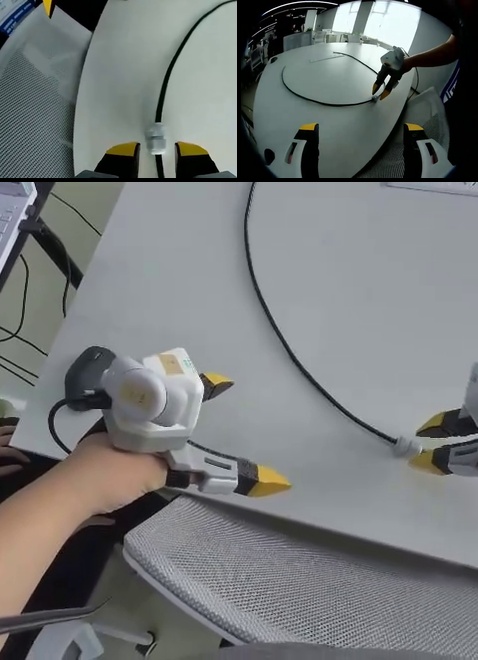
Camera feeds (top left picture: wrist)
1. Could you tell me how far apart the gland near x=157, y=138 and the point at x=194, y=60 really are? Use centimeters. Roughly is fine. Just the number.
12
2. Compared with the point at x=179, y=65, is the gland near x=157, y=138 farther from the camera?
Nope.
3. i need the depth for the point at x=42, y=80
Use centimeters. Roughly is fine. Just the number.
22
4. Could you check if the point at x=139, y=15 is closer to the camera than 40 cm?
Yep.
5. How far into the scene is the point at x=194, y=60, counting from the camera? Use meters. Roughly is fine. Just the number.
0.15
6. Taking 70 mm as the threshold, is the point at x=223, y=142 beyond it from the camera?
Yep.
